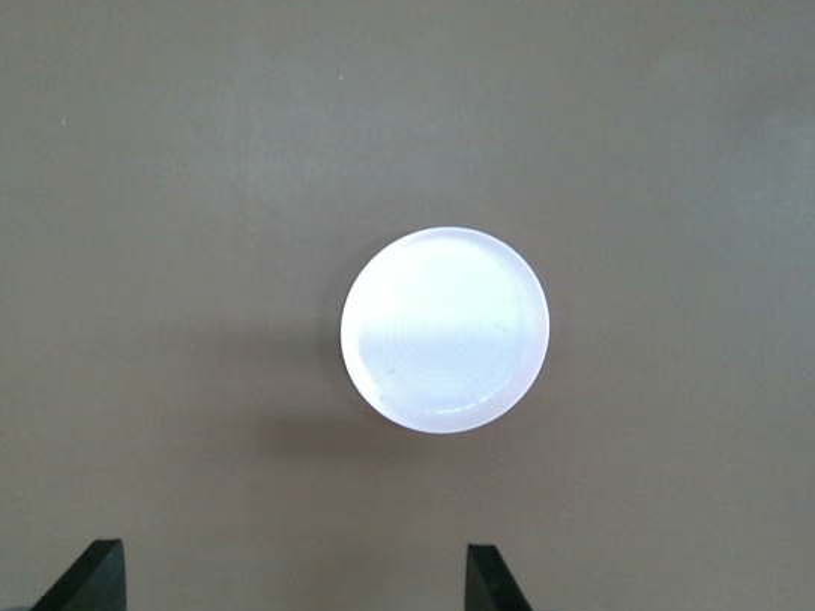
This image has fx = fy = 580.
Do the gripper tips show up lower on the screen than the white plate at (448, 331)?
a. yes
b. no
a
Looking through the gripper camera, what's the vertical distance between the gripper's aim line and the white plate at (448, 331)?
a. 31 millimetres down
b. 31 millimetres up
b
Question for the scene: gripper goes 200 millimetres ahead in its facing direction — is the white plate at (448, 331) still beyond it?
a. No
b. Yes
b
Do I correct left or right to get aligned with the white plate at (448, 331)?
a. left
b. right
b
